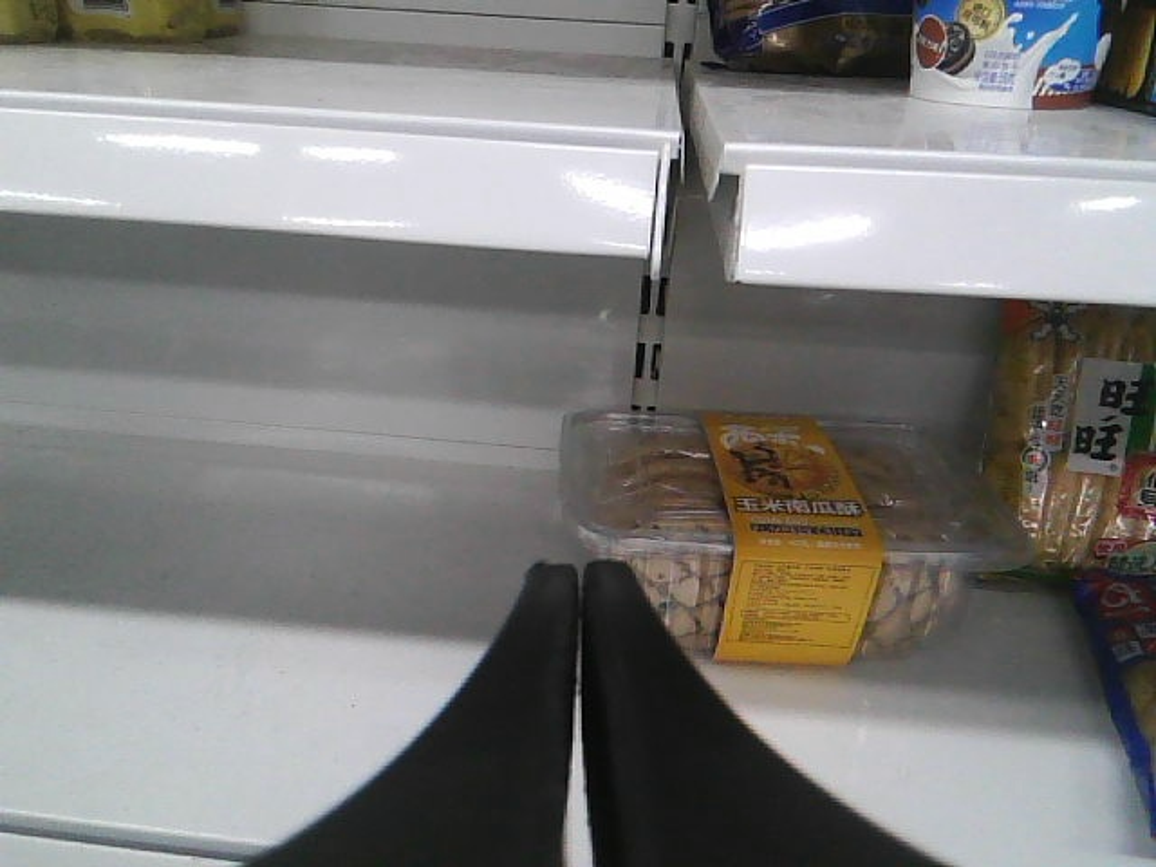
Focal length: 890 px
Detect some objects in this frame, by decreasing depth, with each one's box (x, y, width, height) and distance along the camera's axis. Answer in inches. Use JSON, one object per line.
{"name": "yellow package", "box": [984, 302, 172, 272], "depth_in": 21.5}
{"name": "dark snack bag", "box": [1075, 571, 81, 265], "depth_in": 19.7}
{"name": "clear plastic food container", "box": [562, 410, 469, 246], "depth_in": 19.1}
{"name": "dark snack bag", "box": [710, 0, 202, 78], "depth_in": 17.2}
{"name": "yellow package", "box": [703, 414, 180, 251], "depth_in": 17.1}
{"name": "dark snack bag", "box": [1098, 0, 58, 114], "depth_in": 13.3}

